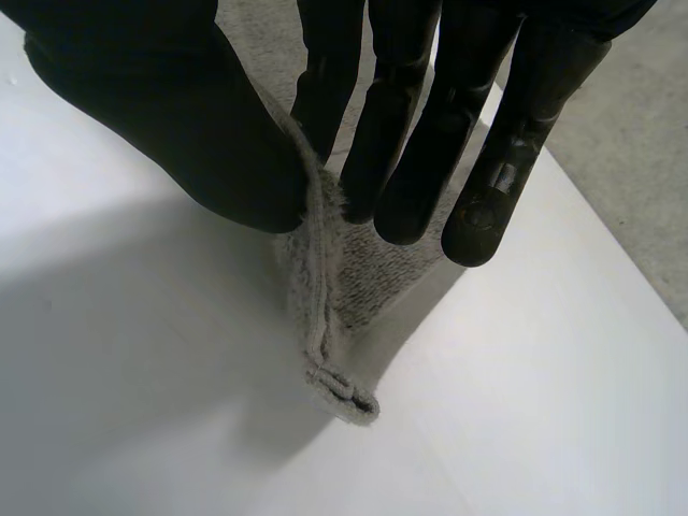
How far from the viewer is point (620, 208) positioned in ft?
1.905

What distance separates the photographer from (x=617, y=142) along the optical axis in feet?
1.840

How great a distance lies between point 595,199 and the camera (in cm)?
59.6

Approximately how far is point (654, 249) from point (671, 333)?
0.389ft

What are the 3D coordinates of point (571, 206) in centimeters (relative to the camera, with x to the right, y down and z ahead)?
(29.4, -6.1, 53.6)

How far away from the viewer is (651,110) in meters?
0.530

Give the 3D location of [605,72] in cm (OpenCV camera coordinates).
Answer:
(34.6, -23.7, 54.7)

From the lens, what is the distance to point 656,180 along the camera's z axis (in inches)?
21.57

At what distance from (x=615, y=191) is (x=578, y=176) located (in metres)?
0.051

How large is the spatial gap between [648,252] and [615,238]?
0.144 ft

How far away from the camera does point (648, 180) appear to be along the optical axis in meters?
0.552

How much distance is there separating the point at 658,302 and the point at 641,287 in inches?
1.55

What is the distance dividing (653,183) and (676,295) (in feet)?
0.516

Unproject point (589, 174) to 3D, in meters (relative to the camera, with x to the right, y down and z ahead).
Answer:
(0.351, -0.112, 0.591)

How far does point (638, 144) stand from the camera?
0.548 metres

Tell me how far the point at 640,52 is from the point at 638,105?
6.4cm

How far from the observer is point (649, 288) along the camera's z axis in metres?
0.562

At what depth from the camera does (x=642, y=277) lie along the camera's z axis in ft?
1.862
